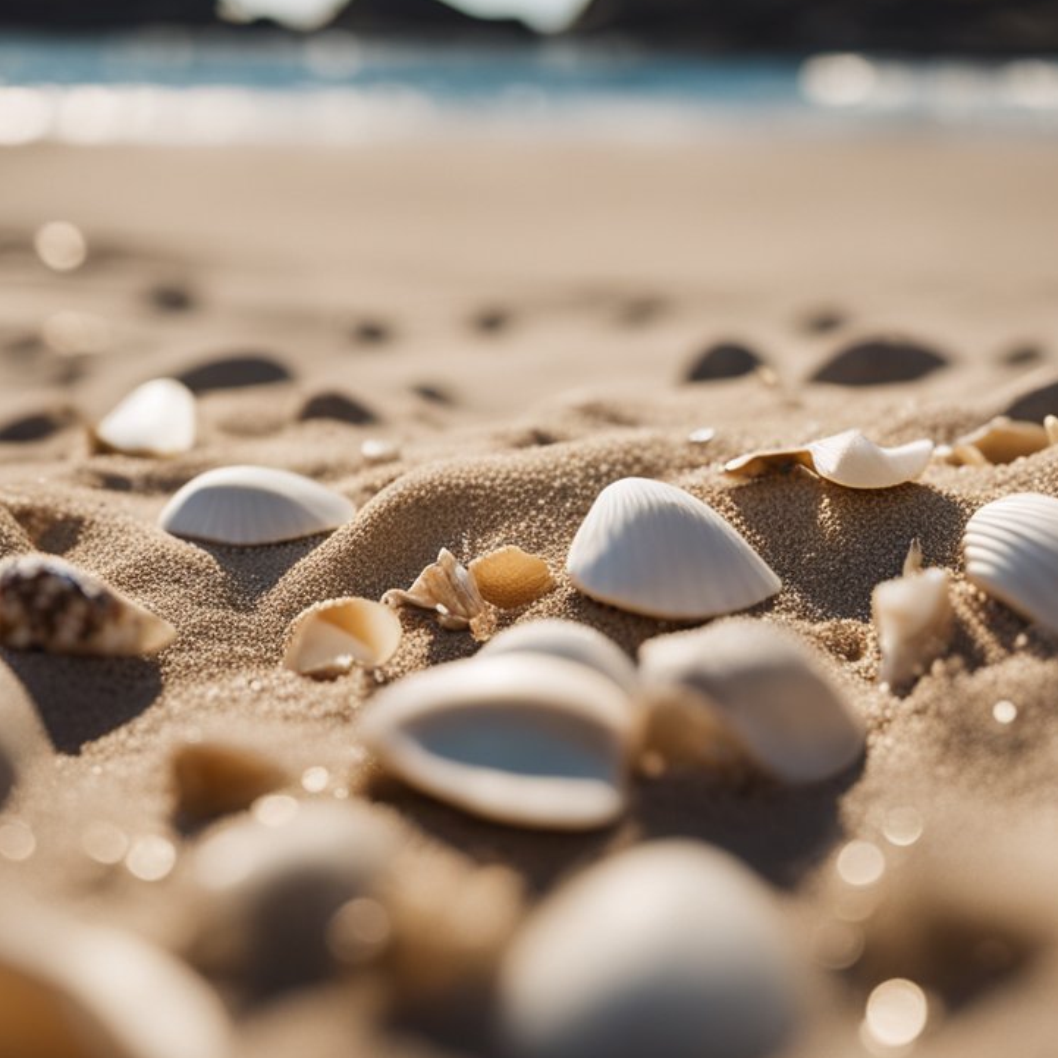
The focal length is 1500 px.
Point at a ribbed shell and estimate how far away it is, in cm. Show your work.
Location: (665, 555)
Edges: (578, 530), (781, 589)
Size in the image = √((781 - 578)² + (589 - 530)²) = 211 px
Actual size ≈ 3.7 cm
Depth = focal length × actual size / size in the image = 1500 × 3.7 / 211 = 26.3 cm
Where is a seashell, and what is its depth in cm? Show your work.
Location: (647, 976)
Edges: (504, 1041), (779, 919)
Size in the image = √((779 - 504)² + (1041 - 919)²) = 301 px
Actual size ≈ 3.2 cm
Depth = focal length × actual size / size in the image = 1500 × 3.2 / 301 = 15.9 cm
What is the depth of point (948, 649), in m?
0.242
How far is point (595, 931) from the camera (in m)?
0.164
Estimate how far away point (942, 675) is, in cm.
23.3
